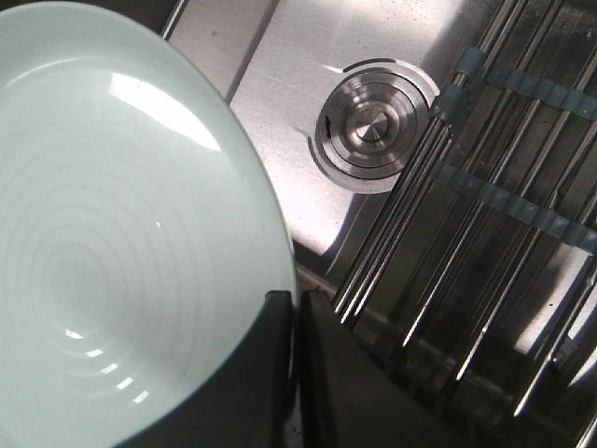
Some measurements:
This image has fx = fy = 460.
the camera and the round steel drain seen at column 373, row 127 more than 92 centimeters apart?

No.

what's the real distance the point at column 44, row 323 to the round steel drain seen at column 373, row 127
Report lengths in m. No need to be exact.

0.37 meters.

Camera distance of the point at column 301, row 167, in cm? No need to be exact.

49 centimeters.

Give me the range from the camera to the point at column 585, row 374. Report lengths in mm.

390 millimeters.

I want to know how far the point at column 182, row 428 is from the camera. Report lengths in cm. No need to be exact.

6 centimeters.

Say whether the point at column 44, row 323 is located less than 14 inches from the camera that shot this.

Yes.

